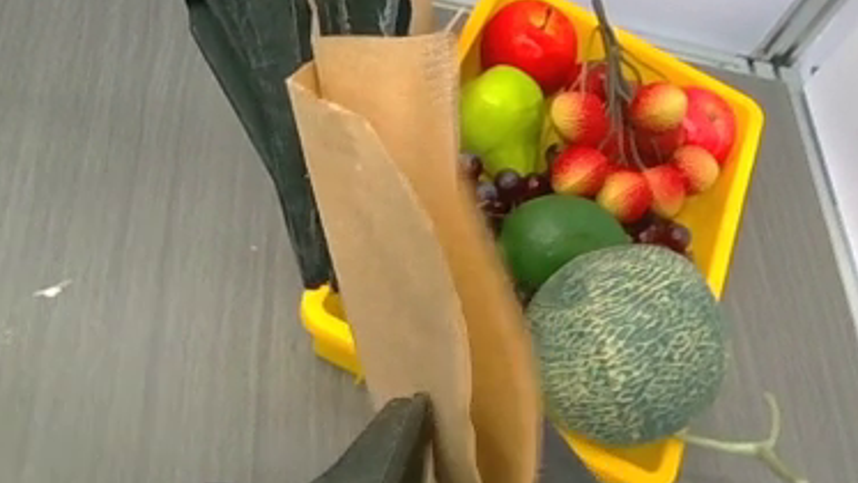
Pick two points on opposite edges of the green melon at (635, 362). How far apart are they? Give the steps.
True size ~ 10.9 cm
Opposite edges: (612, 250), (652, 441)
Apparent size = sqrt((652 - 612)**2 + (441 - 250)**2) = 195 px
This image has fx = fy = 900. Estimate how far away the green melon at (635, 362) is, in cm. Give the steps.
Distance = focal length * true size / apparent size = 900 * 10.9 / 195 = 50.3 cm
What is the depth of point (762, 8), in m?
0.881
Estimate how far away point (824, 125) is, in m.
0.851
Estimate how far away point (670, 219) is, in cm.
64.9
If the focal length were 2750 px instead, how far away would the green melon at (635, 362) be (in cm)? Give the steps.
Distance = focal length * true size / apparent size = 2750 * 10.9 / 195 = 153.7 cm
